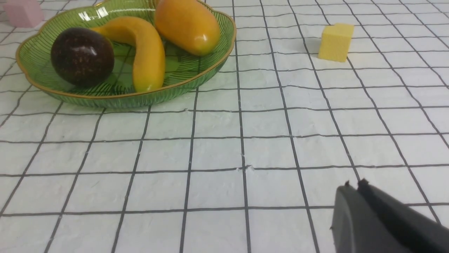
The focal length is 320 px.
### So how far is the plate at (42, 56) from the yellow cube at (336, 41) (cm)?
35.5 cm.

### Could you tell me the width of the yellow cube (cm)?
3.5 cm.

